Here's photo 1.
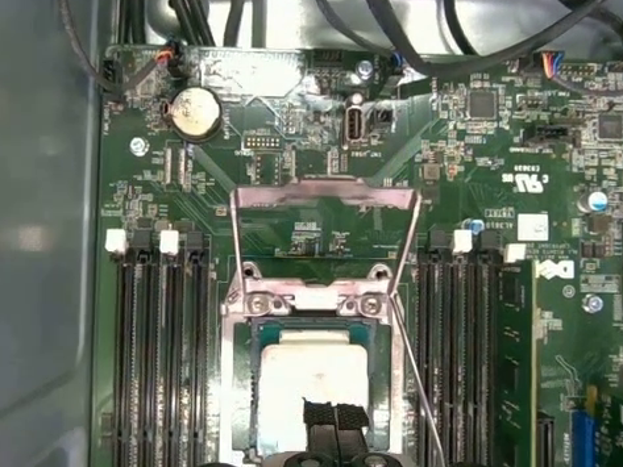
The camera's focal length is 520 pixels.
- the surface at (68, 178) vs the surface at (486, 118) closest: the surface at (68, 178)
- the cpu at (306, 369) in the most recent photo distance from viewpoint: 211 millimeters
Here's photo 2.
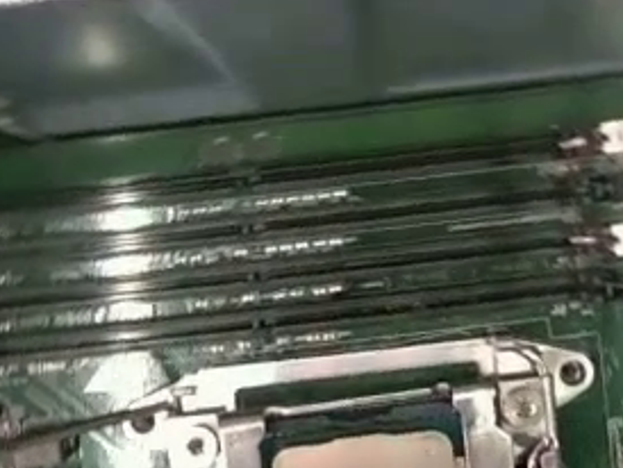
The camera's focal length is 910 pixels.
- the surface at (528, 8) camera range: 120 millimeters
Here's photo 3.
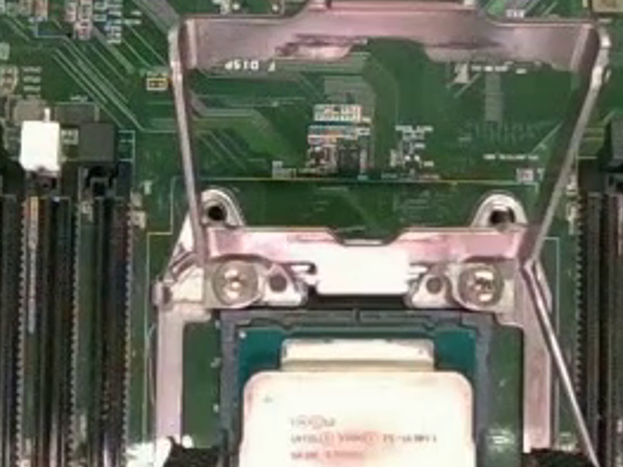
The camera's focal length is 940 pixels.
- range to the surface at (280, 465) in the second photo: 194 millimeters
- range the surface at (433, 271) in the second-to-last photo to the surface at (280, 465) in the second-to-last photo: 53 millimeters
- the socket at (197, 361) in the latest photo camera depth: 183 millimeters
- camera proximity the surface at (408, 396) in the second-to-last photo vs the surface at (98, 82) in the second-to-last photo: the surface at (98, 82) in the second-to-last photo
